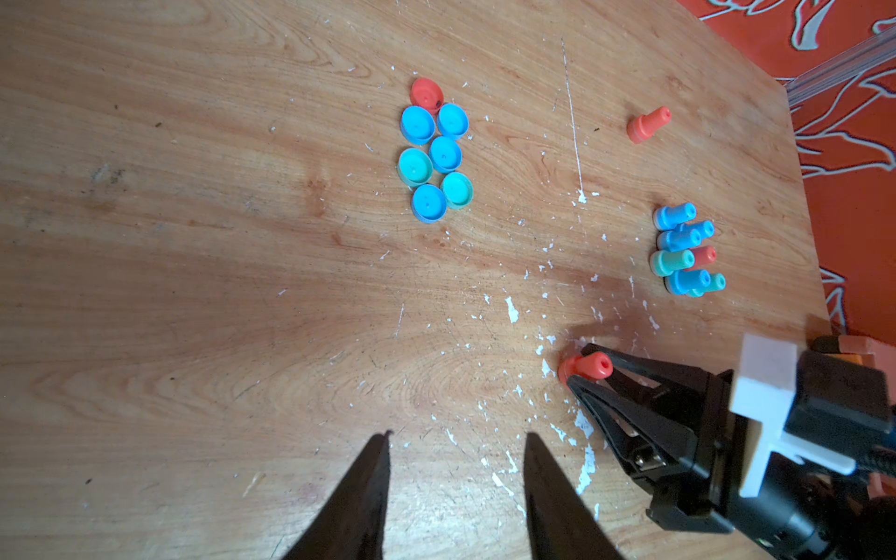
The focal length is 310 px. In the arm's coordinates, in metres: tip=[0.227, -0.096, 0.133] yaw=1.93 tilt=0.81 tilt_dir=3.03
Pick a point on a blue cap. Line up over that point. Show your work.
Blue cap: pixel (418, 125)
Where the gripper would land: (372, 396)
Offset right in the picture ≈ 0.023 m
Offset up in the picture ≈ 0.188 m
Picture right, in the arm's axes = (cos(yaw), sin(yaw)) = (cos(1.93), sin(1.93)) = (-0.352, 0.936)
Picture up, in the arm's axes = (-sin(yaw), cos(yaw)) = (-0.936, -0.352)
Move = offset right × picture right + offset up × picture up = 0.023 × (-0.352, 0.936) + 0.188 × (-0.936, -0.352) = (-0.184, -0.045) m
Target = tip + move = (0.227, -0.096) + (-0.184, -0.045) = (0.043, -0.141) m
Length of the move = √((-0.184)² + (-0.045)²) = 0.189 m
Lined up before the move (within 0.02 m)? 0.189 ≥ 0.02, so no
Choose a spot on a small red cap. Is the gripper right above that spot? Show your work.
Small red cap: pixel (427, 96)
Where the gripper would land: (372, 396)
Offset right in the picture ≈ 0.030 m
Offset up in the picture ≈ 0.214 m
Picture right, in the arm's axes = (cos(yaw), sin(yaw)) = (cos(1.93), sin(1.93)) = (-0.352, 0.936)
Picture up, in the arm's axes = (-sin(yaw), cos(yaw)) = (-0.936, -0.352)
Move = offset right × picture right + offset up × picture up = 0.030 × (-0.352, 0.936) + 0.214 × (-0.936, -0.352) = (-0.211, -0.047) m
Target = tip + move = (0.227, -0.096) + (-0.211, -0.047) = (0.016, -0.143) m
Length of the move = √((-0.211)² + (-0.047)²) = 0.216 m
Lined up (within 0.02 m)? 0.216 ≥ 0.02, so no
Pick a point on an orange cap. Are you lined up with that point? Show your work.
Orange cap: pixel (645, 125)
Where the gripper would land: (372, 396)
Offset right in the picture ≈ 0.280 m
Offset up in the picture ≈ 0.255 m
Picture right, in the arm's axes = (cos(yaw), sin(yaw)) = (cos(1.93), sin(1.93)) = (-0.352, 0.936)
Picture up, in the arm's axes = (-sin(yaw), cos(yaw)) = (-0.936, -0.352)
Move = offset right × picture right + offset up × picture up = 0.280 × (-0.352, 0.936) + 0.255 × (-0.936, -0.352) = (-0.337, 0.172) m
Target = tip + move = (0.227, -0.096) + (-0.337, 0.172) = (-0.110, 0.076) m
Length of the move = √((-0.337)² + 0.172²) = 0.378 m
Lined up (within 0.02 m)? 0.378 ≥ 0.02, so no
